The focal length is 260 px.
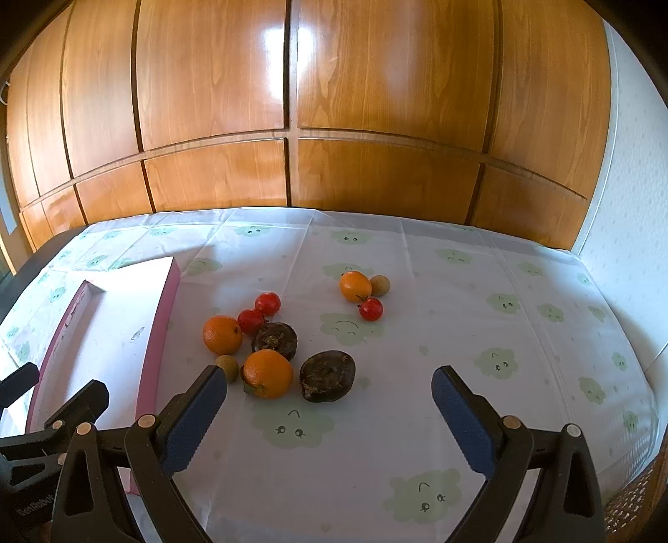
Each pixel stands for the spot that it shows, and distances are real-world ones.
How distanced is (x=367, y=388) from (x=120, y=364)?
262mm

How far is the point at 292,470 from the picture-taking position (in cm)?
15.8

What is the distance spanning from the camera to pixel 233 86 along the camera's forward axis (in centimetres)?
34.0

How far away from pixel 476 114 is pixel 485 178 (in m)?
0.14

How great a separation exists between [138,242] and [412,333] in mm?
503

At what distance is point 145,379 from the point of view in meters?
0.17

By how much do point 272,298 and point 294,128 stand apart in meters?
0.34

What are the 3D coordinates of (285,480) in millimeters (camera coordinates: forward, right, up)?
(151, -32, -138)

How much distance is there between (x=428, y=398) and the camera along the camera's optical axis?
0.21 metres

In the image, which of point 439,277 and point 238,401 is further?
point 439,277

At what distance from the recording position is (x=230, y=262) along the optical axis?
348 millimetres

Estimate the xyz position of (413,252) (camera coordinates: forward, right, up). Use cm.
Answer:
(38.9, 13.3, 6.4)

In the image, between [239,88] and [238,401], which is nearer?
[238,401]

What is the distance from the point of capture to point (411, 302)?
0.30 meters

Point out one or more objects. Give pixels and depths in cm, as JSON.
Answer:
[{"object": "fruits", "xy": [267, 372], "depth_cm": 18.9}, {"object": "table", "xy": [459, 318], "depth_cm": 28.8}]

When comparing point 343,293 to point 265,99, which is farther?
point 265,99

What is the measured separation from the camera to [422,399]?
0.21 meters

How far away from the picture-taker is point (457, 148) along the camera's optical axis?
1.265ft
